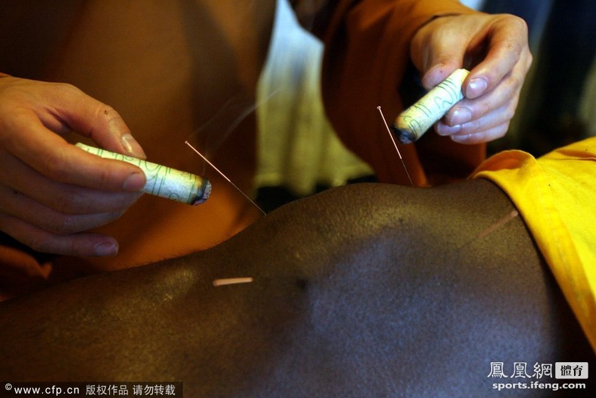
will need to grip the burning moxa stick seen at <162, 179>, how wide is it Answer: approx. 1.7 cm
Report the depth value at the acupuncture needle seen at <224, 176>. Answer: approx. 55.9 cm
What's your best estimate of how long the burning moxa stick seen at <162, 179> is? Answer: approx. 8.3 cm
